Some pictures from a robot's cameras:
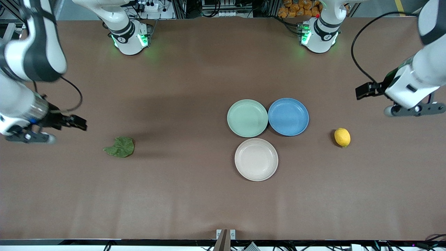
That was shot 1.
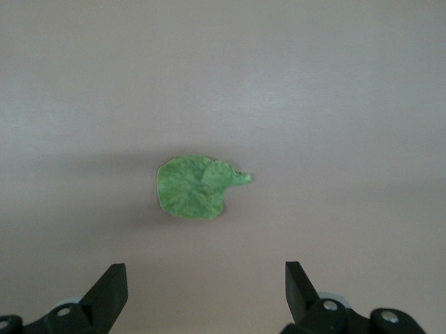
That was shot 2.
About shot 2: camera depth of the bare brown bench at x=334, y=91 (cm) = 40.4
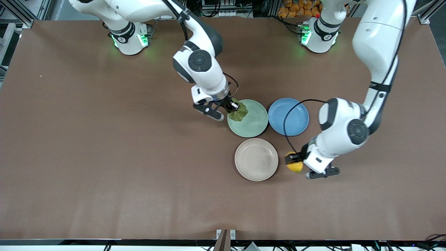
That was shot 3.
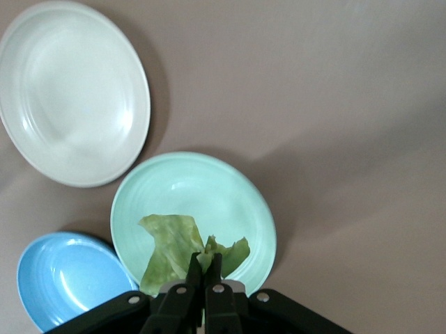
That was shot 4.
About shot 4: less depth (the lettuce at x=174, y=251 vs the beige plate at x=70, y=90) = lettuce
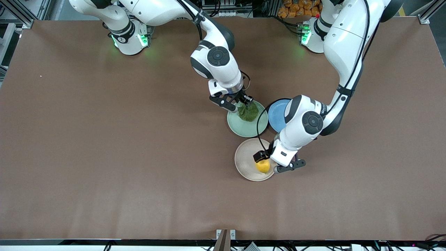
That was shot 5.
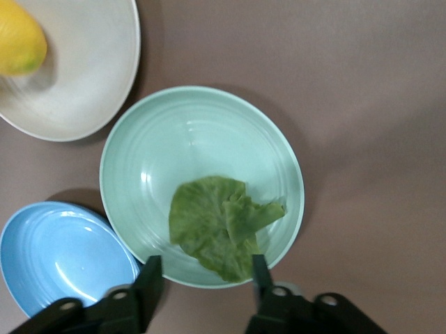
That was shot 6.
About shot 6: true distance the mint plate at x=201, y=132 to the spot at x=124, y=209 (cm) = 11.5
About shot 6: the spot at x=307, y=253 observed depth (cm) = 26.4
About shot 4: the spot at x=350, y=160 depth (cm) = 27.1
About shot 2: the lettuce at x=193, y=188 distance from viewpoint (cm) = 42.6
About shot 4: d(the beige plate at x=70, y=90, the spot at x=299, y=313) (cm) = 33.0
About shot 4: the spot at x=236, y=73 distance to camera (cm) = 27.4
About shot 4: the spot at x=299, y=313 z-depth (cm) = 9.8
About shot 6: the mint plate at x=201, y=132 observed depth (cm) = 24.5
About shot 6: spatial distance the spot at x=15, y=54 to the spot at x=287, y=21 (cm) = 23.2
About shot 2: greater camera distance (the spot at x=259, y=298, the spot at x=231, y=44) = spot at x=259, y=298
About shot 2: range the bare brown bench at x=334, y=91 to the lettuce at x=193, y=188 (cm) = 26.1
